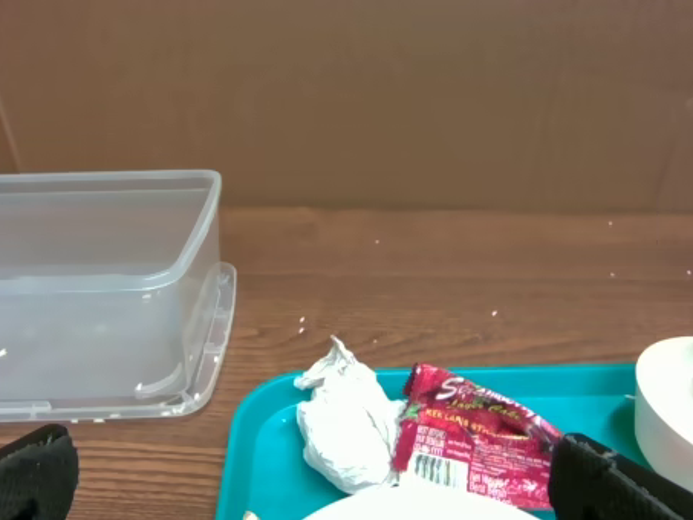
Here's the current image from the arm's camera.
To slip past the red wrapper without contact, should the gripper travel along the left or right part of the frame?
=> left
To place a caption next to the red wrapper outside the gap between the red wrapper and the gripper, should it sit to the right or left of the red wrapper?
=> right
